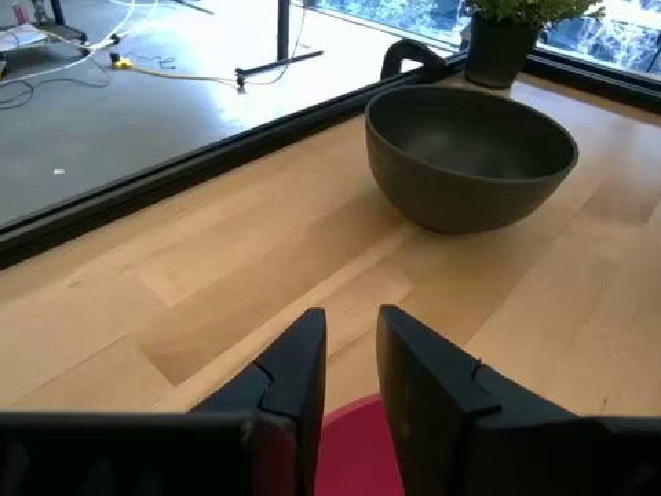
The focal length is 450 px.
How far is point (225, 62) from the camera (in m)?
2.846
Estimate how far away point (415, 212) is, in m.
0.324
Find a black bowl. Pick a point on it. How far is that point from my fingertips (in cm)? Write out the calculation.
Where the fingertips would meet: pixel (351, 331), depth ≈ 11.0 cm
Black bowl: pixel (473, 156), depth ≈ 38.8 cm
Forward = object depth − fingertip depth = 38.8 − 11.0 = 27.8 cm
Right of the fingertips ≈ 13.3 cm
Down from the fingertips ≈ -10.3 cm
Distance = √(forward² + right² + down²) = √(27.8² + 13.3² + (-10.3)²) = 32.5 cm
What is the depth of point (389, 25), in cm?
343.2
